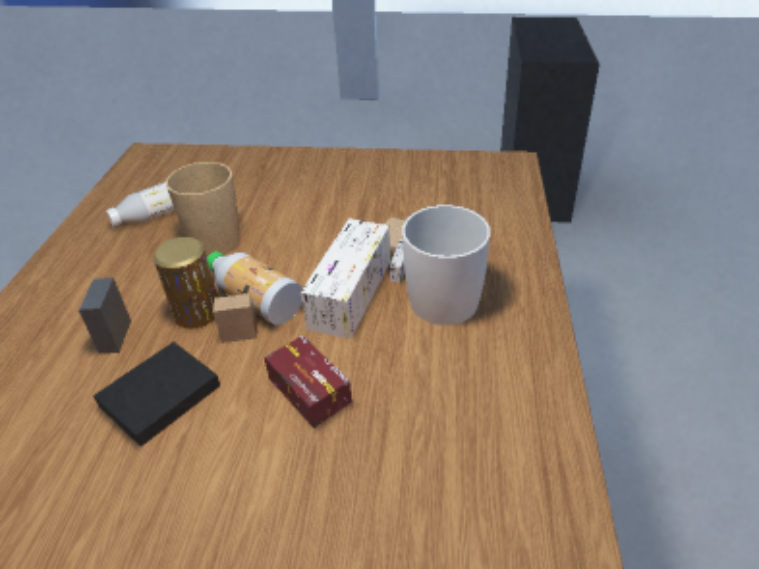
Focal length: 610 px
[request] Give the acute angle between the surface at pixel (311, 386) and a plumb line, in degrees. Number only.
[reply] 90
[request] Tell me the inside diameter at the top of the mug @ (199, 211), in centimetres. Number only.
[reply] 9.4
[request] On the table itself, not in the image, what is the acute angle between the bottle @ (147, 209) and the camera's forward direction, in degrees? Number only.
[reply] 55
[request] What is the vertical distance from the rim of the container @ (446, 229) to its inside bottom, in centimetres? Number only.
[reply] 12.7
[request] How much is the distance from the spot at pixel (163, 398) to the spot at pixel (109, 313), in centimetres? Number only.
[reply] 15.3
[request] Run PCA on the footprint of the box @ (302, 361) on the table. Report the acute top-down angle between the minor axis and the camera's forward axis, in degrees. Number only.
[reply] 51
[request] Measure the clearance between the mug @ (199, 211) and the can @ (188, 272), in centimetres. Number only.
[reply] 9.2
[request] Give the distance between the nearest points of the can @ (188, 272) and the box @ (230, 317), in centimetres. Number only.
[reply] 2.2
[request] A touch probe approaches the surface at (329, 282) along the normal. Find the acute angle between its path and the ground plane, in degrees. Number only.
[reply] 90
